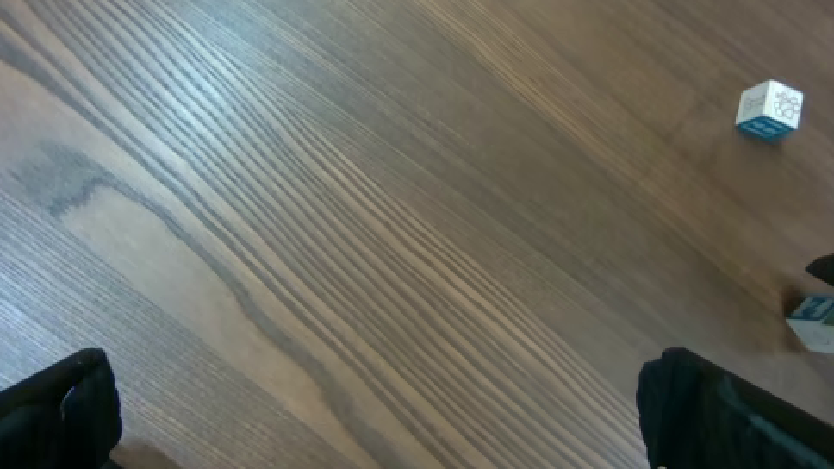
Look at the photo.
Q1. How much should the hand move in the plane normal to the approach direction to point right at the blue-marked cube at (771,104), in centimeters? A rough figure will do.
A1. Right 29 centimetres, down 6 centimetres

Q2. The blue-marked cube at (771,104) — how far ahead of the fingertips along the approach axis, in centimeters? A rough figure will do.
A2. About 33 centimetres

